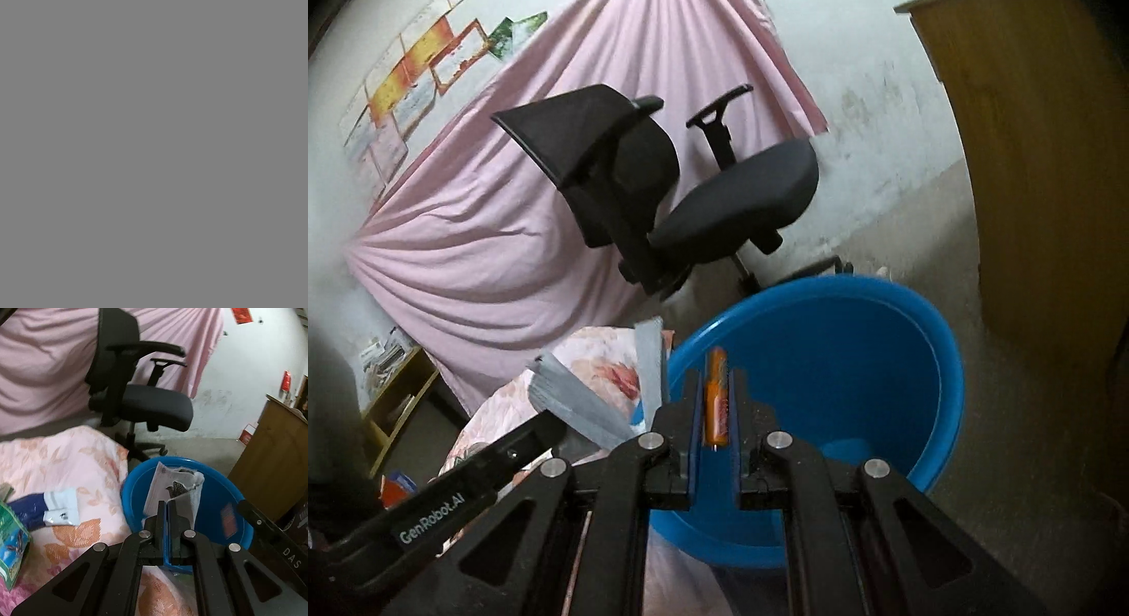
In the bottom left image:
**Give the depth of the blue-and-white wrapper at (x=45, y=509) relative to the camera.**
11.0cm

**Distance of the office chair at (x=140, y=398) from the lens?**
49.8cm

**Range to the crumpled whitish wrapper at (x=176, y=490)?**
13.7cm

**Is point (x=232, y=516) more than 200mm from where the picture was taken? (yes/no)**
yes

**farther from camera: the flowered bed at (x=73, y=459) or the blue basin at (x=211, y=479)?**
the blue basin

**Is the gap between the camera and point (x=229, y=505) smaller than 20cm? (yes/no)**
no

